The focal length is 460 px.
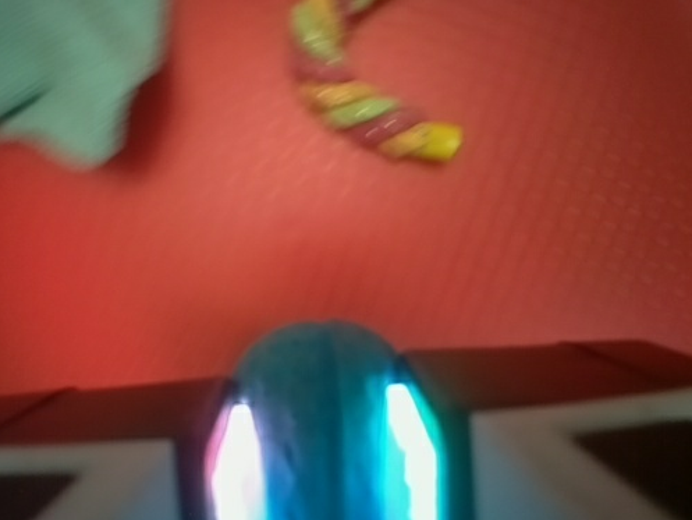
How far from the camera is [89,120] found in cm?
13.6

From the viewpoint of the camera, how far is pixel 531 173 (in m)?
0.168

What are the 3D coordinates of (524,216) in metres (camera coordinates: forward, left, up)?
(0.170, -0.065, 0.016)

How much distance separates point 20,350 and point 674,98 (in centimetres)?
27.0

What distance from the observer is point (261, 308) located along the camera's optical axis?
0.560ft

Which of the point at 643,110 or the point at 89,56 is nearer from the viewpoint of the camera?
the point at 89,56

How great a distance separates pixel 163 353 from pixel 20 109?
0.331 feet

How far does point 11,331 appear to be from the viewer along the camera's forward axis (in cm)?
17.0

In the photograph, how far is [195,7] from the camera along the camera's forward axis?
0.152m

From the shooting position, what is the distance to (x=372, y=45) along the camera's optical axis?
0.157m

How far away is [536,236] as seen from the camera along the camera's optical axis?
0.564 ft

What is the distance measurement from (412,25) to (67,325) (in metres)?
0.170

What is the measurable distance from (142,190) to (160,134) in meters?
0.021

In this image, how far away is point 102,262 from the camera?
0.166 metres

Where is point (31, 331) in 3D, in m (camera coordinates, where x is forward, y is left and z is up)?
(0.170, 0.123, -0.028)

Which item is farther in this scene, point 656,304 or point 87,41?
point 656,304

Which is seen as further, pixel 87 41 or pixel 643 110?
pixel 643 110

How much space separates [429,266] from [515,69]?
77 mm

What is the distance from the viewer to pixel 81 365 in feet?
0.566

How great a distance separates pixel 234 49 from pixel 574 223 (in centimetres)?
13.8

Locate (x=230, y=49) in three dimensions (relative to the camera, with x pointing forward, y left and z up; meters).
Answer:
(0.155, 0.040, 0.073)
